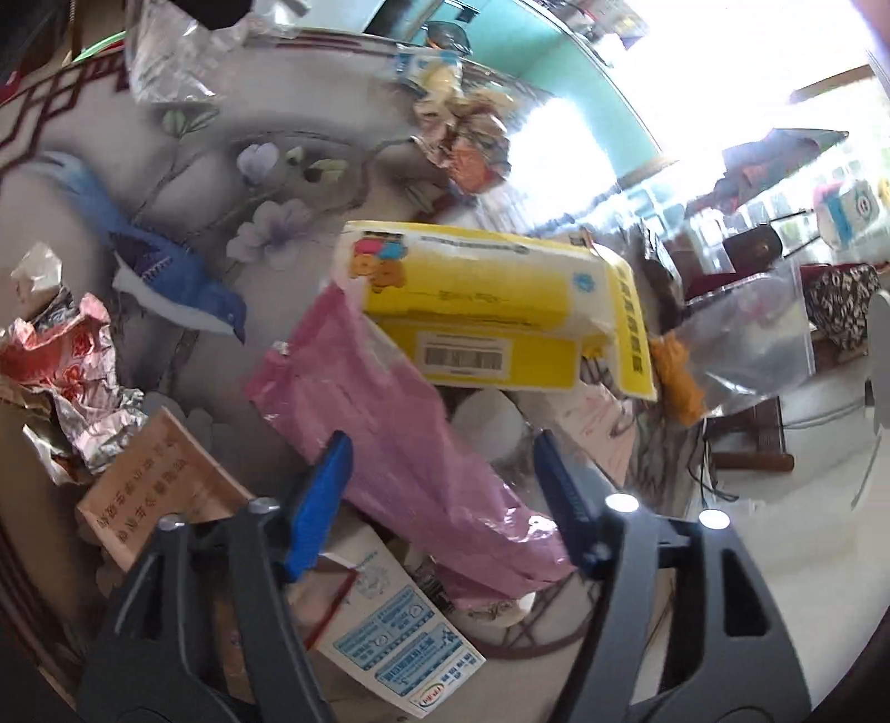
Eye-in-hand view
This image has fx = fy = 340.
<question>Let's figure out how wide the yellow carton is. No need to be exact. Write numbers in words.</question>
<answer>seven centimetres</answer>
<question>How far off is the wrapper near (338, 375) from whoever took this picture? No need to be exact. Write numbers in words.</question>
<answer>twelve centimetres</answer>
